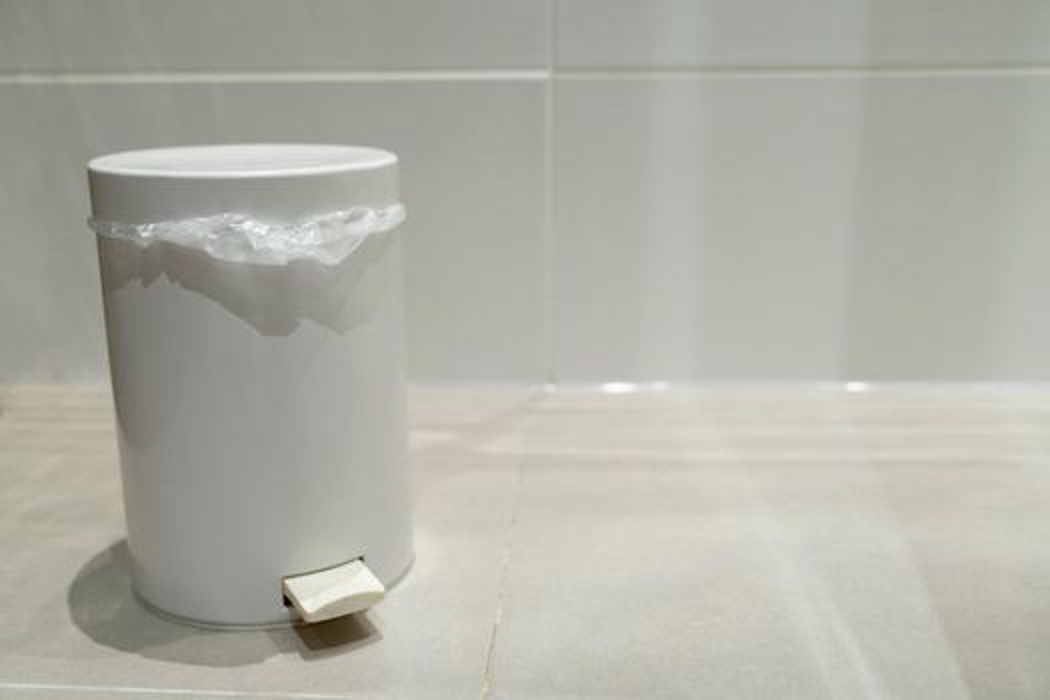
How wide does the white pedal bin at (257, 377) measure? I need it in centimetres. -> 16.6 centimetres
What is the real-world size of the bin lid at (241, 181) at its longest? I need it in centimetres. -> 17.0 centimetres
